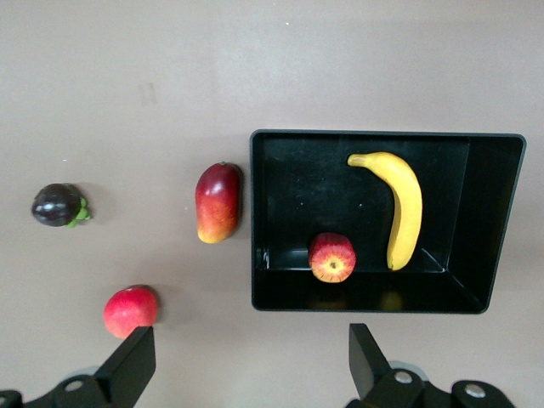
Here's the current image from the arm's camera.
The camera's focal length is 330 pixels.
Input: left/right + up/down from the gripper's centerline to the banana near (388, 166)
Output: 164 millimeters right, 94 millimeters up.
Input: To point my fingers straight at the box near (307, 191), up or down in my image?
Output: Up.
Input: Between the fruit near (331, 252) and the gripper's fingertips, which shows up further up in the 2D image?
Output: The fruit near (331, 252).
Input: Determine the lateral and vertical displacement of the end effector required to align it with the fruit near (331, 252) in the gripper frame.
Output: 90 millimeters right, 27 millimeters down.
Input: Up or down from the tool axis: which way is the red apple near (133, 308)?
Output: Down.
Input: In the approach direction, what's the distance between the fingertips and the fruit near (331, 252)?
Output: 294 millimeters.
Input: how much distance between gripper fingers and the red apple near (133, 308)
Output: 403 millimeters.
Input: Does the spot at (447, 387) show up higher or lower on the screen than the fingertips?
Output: Lower.
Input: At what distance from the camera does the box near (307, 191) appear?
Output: 498 millimeters.
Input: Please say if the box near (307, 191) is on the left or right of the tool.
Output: Right.
